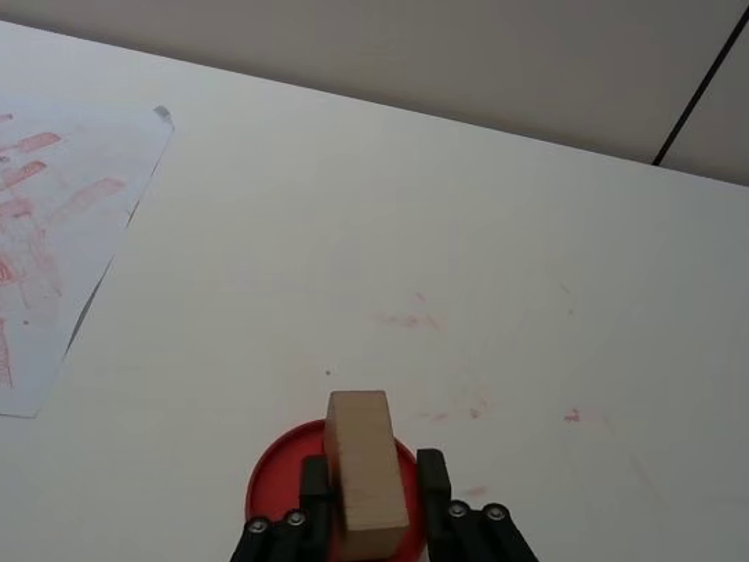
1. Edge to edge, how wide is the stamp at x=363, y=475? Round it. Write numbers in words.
Two centimetres
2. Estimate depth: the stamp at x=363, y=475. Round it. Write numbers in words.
Sixteen centimetres
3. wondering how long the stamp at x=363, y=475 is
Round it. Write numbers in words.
Five centimetres
